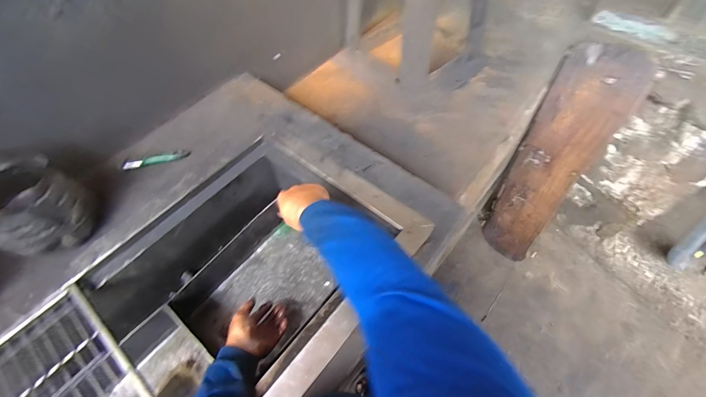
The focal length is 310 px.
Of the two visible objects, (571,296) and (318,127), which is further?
(571,296)

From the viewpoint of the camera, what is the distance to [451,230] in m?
0.639

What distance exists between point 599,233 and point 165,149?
1.733 m

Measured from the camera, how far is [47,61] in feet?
2.229

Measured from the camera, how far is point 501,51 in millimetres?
1152

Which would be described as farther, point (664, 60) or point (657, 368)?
point (657, 368)

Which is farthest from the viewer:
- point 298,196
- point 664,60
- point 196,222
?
point 664,60

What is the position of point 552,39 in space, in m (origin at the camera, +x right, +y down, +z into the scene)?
(0.745, -0.596, 1.166)

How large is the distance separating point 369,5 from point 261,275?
1.036 metres

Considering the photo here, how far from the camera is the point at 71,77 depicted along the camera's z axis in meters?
0.769

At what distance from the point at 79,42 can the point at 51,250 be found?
45.0 centimetres

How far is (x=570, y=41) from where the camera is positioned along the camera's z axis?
1.148 metres

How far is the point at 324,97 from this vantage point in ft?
3.617

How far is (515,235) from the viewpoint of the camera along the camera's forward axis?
4.721ft

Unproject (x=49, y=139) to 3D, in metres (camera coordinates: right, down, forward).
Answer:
(-0.833, -0.163, 0.858)

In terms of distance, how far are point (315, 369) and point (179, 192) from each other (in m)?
0.498

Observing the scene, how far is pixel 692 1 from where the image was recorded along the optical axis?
101.8cm

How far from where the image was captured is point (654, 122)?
1049 mm

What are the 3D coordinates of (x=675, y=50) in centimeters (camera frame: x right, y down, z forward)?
(109.0, -50.1, 105.7)

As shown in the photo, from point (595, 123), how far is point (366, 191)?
982mm

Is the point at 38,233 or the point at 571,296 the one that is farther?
the point at 571,296

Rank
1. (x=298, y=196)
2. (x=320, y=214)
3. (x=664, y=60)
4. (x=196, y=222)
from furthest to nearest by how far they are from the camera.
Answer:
(x=664, y=60)
(x=196, y=222)
(x=298, y=196)
(x=320, y=214)

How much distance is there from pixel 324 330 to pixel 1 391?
608mm
